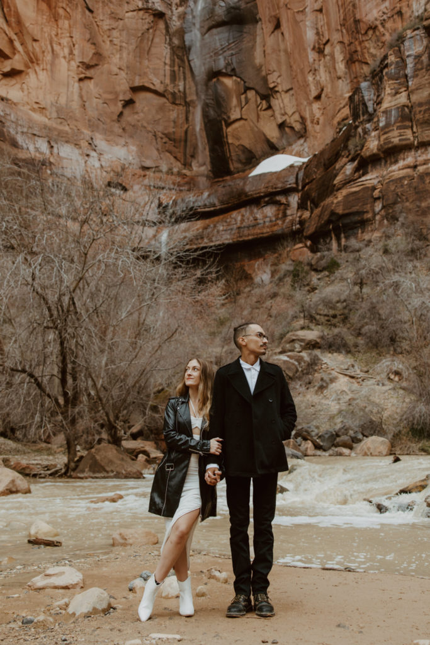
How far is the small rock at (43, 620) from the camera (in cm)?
279.7
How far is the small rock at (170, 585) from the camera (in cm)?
338.0
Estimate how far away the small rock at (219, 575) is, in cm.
373.0
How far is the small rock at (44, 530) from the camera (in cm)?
543.0
